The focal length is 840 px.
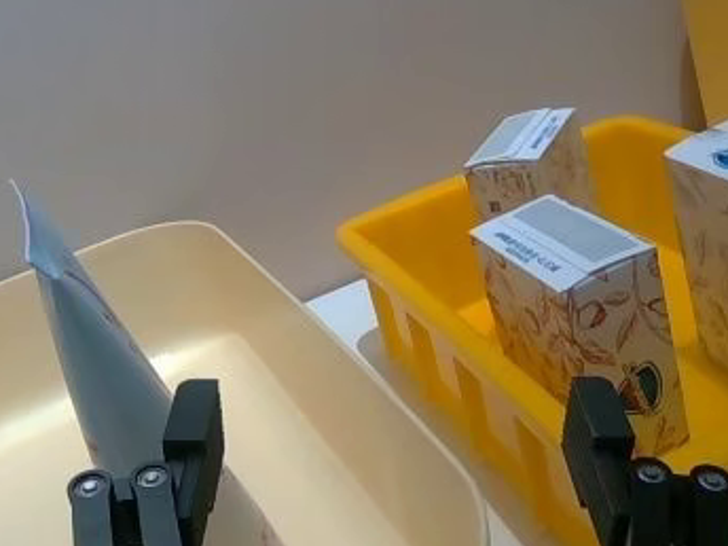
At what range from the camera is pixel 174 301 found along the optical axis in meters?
0.476

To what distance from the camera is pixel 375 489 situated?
327 mm

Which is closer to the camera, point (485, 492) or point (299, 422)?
point (485, 492)

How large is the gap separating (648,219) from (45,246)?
0.344m

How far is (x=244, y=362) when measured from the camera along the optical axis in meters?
0.453

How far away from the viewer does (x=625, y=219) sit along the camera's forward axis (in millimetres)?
468

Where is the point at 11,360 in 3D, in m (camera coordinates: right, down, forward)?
(-0.191, 0.048, 0.453)

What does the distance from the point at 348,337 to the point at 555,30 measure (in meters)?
0.233

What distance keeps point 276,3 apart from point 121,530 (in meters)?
0.353

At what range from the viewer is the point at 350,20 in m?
0.468

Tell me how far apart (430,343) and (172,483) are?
0.203 m

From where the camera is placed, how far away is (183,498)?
0.161 metres

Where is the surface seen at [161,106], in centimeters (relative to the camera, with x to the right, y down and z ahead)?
(-10.9, -9.0, 44.9)

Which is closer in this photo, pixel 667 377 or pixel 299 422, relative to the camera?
pixel 667 377

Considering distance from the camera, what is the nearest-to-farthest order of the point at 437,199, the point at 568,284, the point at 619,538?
the point at 619,538 < the point at 568,284 < the point at 437,199

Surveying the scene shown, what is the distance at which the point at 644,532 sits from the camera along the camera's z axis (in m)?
0.150

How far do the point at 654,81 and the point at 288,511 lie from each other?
1.267 ft

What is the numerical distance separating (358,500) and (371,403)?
0.225 feet

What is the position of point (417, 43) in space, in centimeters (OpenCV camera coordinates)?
(3.2, -13.6, 48.8)

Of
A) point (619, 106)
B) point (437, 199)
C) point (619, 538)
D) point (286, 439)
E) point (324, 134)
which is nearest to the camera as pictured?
point (619, 538)

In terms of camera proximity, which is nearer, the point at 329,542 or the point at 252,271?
the point at 329,542

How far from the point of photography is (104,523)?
0.503 ft

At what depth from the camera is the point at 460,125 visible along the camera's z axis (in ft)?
1.696
